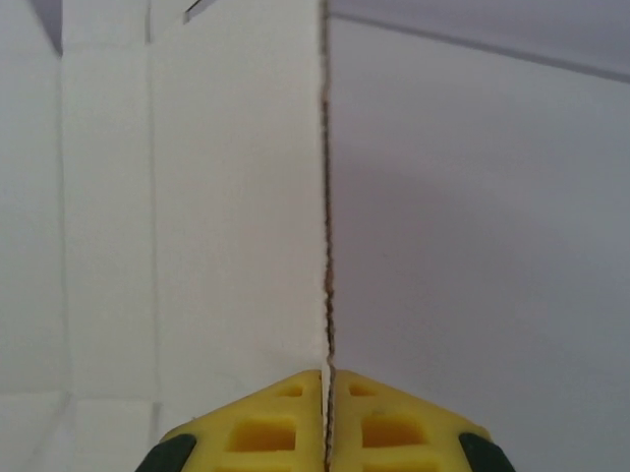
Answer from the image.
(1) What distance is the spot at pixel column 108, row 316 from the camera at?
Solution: approx. 127 millimetres
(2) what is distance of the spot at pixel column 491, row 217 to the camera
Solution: approx. 328 millimetres
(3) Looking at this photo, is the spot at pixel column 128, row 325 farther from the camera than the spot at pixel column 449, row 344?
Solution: no
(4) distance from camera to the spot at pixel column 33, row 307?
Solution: approx. 131 millimetres
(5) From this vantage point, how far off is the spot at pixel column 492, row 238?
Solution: approx. 316 millimetres
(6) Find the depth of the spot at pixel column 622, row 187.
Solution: approx. 329 millimetres
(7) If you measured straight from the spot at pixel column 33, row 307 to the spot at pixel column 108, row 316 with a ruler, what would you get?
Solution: approx. 27 millimetres
